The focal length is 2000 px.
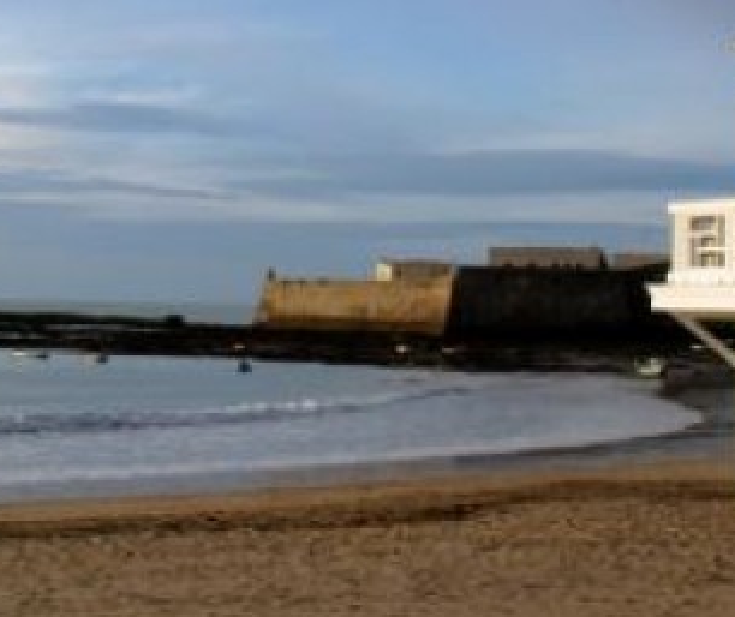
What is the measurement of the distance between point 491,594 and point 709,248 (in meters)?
5.77

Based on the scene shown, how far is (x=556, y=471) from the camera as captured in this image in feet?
89.5

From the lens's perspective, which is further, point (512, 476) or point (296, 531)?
point (512, 476)

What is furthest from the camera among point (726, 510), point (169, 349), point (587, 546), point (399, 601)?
point (169, 349)

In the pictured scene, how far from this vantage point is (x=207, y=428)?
37.4m

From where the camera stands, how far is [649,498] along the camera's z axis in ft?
66.8

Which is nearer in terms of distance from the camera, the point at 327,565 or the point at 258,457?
the point at 327,565

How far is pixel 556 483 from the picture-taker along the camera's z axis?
24331mm

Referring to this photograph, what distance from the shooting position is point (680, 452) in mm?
30648

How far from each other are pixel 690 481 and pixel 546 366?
1595 inches

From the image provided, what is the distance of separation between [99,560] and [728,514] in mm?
5867

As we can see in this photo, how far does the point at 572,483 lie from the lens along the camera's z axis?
24.2 meters

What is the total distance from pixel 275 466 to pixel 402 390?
23.2 metres

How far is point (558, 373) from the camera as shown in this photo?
199 ft

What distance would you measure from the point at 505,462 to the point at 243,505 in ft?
25.7

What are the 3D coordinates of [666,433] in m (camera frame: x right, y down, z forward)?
(5.20, 2.19, 35.42)

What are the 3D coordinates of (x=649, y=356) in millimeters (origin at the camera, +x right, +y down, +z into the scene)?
(10075, 1737, 72717)

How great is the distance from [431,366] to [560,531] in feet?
162

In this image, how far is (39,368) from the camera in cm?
6360

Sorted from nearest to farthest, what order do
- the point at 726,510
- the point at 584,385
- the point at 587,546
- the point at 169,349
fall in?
the point at 587,546, the point at 726,510, the point at 584,385, the point at 169,349

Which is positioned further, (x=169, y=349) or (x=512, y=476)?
(x=169, y=349)

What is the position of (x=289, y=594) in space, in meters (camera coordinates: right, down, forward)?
(-0.50, 1.82, 12.72)

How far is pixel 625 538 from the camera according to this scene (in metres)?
15.8
